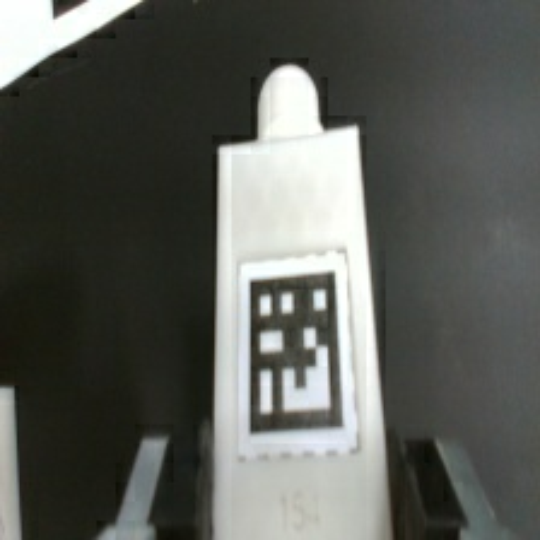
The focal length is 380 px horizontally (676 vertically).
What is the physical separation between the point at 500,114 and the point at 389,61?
3.8 cm

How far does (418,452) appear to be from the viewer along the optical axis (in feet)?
0.265

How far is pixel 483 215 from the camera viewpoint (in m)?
0.122

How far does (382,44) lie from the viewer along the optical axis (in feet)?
0.464

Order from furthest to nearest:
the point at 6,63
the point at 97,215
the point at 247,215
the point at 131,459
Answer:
the point at 6,63
the point at 97,215
the point at 131,459
the point at 247,215

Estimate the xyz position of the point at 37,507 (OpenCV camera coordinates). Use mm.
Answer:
(-71, 41, 115)

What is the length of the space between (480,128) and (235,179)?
0.292 ft

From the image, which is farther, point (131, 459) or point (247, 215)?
point (131, 459)

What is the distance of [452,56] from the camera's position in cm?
13.7

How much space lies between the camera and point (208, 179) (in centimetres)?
13.6

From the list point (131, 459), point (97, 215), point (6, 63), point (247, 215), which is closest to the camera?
point (247, 215)

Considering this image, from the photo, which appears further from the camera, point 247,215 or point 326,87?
point 326,87

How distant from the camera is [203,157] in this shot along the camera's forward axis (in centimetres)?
13.8

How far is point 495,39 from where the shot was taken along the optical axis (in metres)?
0.137

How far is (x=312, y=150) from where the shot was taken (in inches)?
3.57

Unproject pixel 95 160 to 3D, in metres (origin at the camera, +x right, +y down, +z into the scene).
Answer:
(-0.067, -0.022, 0.142)

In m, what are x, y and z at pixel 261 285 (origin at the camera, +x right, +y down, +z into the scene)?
(-0.003, 0.003, 0.086)

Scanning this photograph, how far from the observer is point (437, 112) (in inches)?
5.21

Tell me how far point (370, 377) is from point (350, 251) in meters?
0.016

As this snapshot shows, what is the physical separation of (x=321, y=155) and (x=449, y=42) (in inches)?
3.05

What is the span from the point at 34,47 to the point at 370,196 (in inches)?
5.56

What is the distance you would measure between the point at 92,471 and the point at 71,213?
54 millimetres
